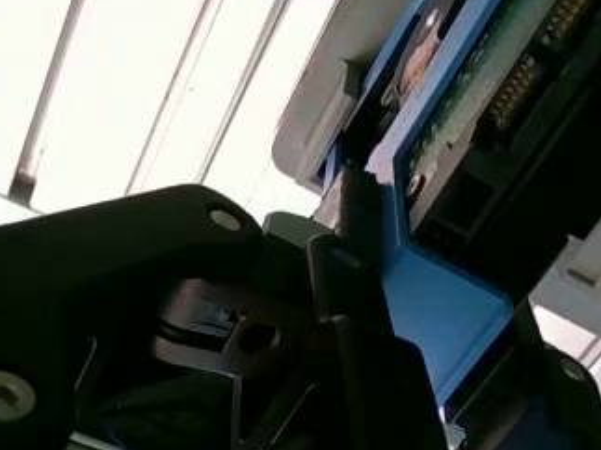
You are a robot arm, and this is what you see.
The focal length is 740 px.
Which one is more distant from the lens: pixel (51, 365) or the disk @ (588, 28)?
Options: pixel (51, 365) | the disk @ (588, 28)
the disk @ (588, 28)
Estimate depth: pixel (538, 110).
Options: 5.2 centimetres | 11.0 centimetres
11.0 centimetres
Depth reading at the green circuit board @ (514, 80)?
Options: 3.0 centimetres | 5.7 centimetres | 11.1 centimetres
11.1 centimetres
distance from camera to pixel (534, 434)?
Options: 10.7 centimetres | 6.0 centimetres
10.7 centimetres
